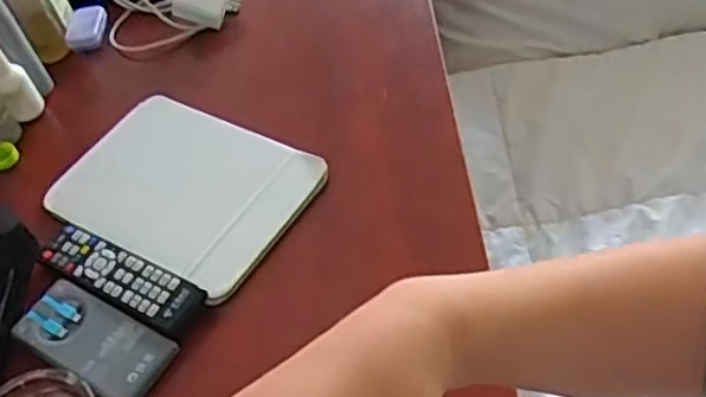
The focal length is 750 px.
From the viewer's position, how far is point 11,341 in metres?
0.651

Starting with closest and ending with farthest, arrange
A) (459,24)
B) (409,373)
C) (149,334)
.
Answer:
(409,373) < (149,334) < (459,24)

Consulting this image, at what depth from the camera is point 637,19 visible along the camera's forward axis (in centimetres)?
124.3

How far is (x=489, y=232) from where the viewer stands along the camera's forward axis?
3.279ft

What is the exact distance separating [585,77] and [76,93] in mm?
749

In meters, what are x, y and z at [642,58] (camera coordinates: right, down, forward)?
(0.453, -0.219, 1.177)

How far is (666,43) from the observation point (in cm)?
119.9

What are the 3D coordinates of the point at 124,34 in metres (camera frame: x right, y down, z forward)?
(-0.290, -0.208, 0.947)

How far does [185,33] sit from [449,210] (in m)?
0.420

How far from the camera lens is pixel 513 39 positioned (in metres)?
1.247

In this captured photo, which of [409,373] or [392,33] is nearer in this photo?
[409,373]

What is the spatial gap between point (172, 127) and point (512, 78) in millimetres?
601

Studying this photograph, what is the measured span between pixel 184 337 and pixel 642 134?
752 mm

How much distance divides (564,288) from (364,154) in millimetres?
446

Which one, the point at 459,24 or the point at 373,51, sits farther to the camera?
the point at 459,24

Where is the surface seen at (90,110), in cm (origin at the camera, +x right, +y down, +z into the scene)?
(-31.6, -10.5, 89.5)

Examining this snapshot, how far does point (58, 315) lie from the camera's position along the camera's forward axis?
0.652m

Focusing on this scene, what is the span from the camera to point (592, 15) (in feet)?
4.083

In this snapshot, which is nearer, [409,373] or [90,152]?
[409,373]

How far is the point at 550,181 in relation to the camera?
1.044 metres

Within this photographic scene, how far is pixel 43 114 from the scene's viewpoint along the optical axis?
0.871 metres

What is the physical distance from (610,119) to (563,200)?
17.4 centimetres

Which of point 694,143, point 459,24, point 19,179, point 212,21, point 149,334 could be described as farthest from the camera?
point 459,24
